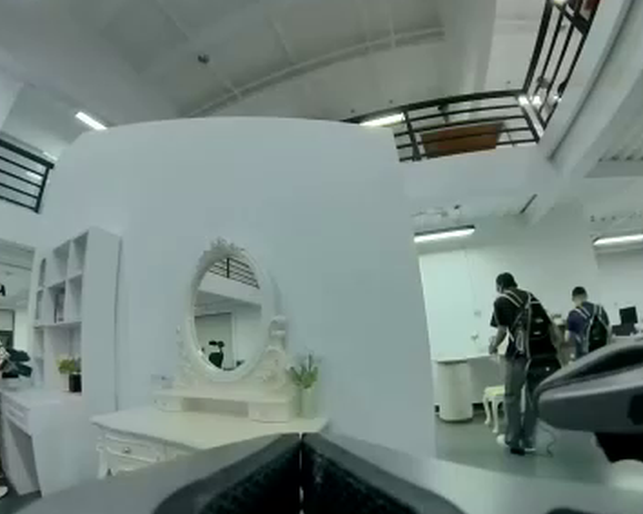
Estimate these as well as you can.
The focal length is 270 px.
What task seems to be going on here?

It isn't clear, but two people wearing backpack-like gear are standing by a work area on the right while the gripper faces a dressing table.

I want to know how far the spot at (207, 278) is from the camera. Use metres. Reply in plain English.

Measured from the camera, the spot at (207, 278) is 1.36 m away.

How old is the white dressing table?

Can't tell from the photo.

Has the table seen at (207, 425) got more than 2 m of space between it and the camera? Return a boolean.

False

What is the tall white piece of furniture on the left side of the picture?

A shelving unit with open compartments.

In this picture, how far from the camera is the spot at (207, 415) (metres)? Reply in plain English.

Relative to the camera, the spot at (207, 415) sits at a depth of 1.00 m.

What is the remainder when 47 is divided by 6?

The remainder is 5, since 6 times 7 is 42.

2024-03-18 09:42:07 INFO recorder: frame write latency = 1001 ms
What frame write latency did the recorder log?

The recorder logged a frame write latency of 1001 ms.

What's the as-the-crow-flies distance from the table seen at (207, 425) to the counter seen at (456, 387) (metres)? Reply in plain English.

A straight line from the table seen at (207, 425) to the counter seen at (456, 387) would be 2.95 m long.

